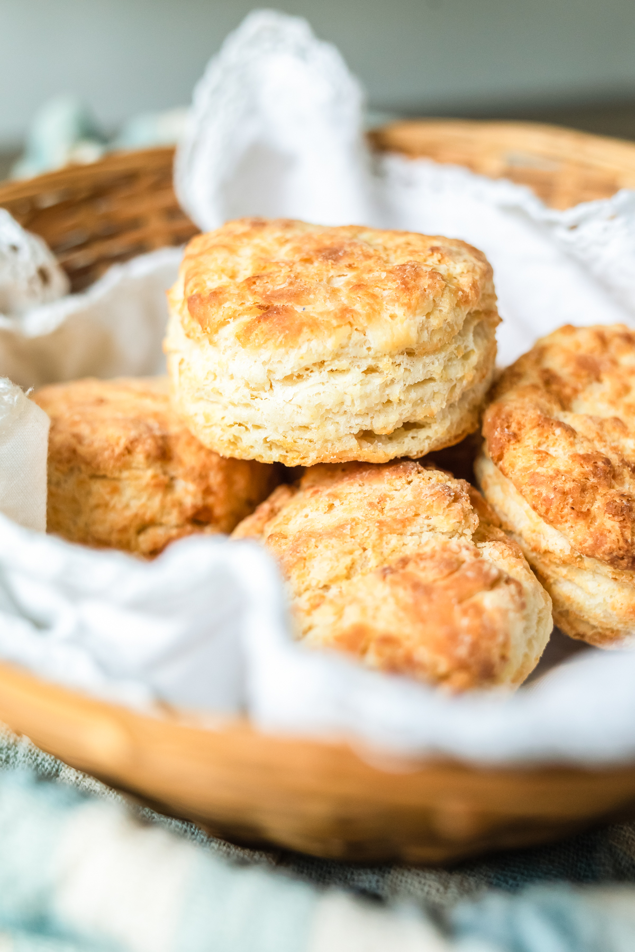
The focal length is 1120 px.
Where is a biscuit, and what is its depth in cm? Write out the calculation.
Position in the image: (330, 342)
Edge pixels: (168, 339), (493, 345)
Apparent span = √((493 - 168)² + (345 - 339)²) = 325 px
Physical span ≈ 6.7 cm
Distance from the camera = focal length × physical span / apparent span = 1120 × 6.7 / 325 = 23.1 cm
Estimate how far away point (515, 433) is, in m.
0.24
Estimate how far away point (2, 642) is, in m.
0.19
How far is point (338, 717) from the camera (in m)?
0.17
